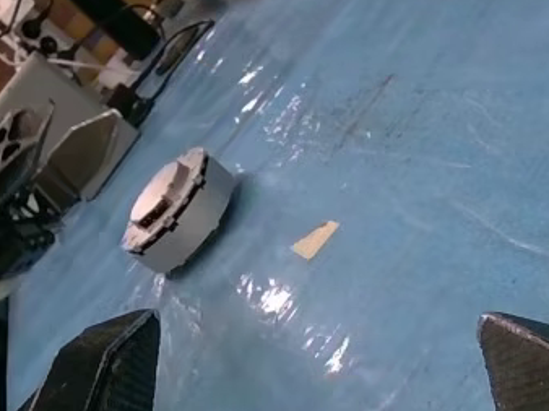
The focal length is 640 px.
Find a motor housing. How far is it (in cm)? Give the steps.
Location: (172, 208)
Edges: (138, 260), (219, 162)
Apparent size = sqrt((219 - 138)^2 + (260 - 162)^2) = 127 px
Physical size ≈ 8.7 cm
Distance = focal length * physical size / apparent size = 640 * 8.7 / 127 = 43.8 cm
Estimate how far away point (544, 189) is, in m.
0.231
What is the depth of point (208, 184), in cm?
42.6
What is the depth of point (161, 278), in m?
0.469
